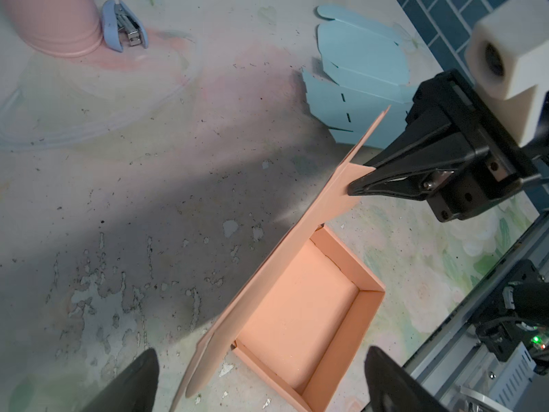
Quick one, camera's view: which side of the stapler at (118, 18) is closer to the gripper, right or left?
Right.
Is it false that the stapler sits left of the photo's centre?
No.
